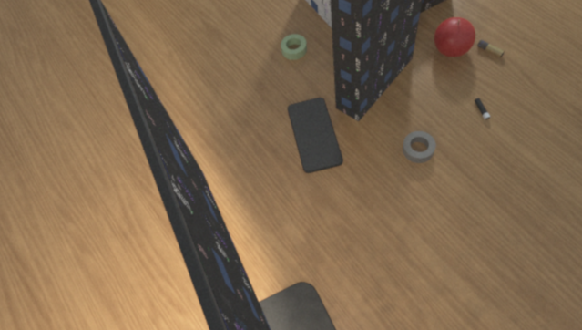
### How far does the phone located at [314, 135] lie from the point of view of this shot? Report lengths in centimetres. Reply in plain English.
Depth: 89.7 cm.

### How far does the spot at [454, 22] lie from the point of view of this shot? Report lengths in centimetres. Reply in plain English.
Depth: 90.9 cm.

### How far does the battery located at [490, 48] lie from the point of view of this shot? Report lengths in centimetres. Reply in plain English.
Depth: 94.1 cm.

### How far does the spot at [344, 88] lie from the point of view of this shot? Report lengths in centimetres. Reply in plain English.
Depth: 85.2 cm.

